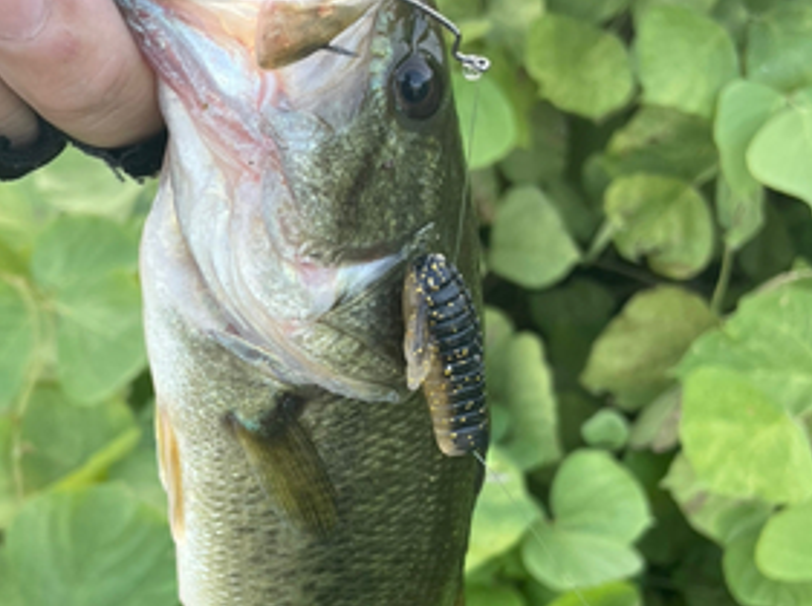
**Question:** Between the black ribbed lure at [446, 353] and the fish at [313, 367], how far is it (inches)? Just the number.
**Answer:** 1.8

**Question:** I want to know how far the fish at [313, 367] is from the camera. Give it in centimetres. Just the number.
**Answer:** 39.1

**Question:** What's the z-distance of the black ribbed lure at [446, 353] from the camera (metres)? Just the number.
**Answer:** 0.356

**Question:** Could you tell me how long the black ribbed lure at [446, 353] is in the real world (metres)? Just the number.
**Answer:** 0.045

